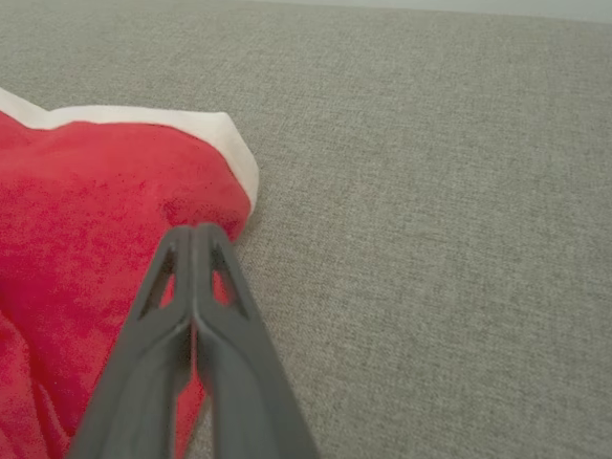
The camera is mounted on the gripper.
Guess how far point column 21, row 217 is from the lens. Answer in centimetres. 13.7 centimetres.
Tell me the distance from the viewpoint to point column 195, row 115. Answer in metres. 0.176 metres.
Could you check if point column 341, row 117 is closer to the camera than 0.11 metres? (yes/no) No.
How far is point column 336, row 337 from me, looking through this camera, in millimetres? 164 millimetres.
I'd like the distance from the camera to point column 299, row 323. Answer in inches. 6.6 inches.
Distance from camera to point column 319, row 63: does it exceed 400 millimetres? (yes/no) No.
